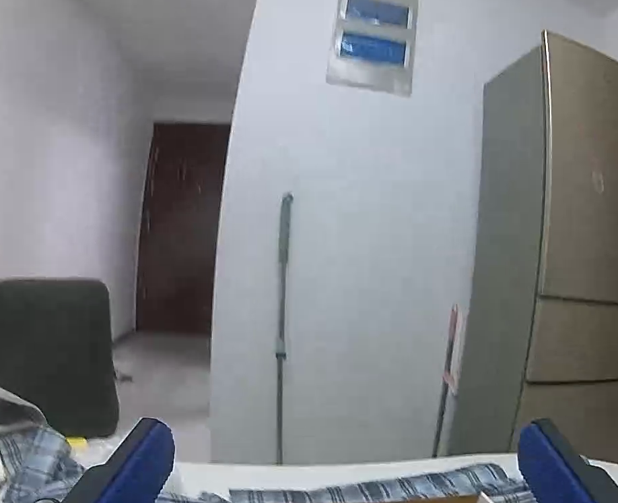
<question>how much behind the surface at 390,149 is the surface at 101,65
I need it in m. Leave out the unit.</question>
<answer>1.08</answer>
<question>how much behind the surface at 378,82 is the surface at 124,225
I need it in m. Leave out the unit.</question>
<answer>2.09</answer>
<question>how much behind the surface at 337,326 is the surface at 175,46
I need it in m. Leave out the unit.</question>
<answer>1.34</answer>
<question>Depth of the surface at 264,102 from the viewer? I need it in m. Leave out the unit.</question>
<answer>1.44</answer>
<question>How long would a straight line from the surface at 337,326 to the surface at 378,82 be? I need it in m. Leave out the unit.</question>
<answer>0.92</answer>
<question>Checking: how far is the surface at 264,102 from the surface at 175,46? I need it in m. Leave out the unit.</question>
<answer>1.92</answer>
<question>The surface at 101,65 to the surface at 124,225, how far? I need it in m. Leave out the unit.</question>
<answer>1.52</answer>
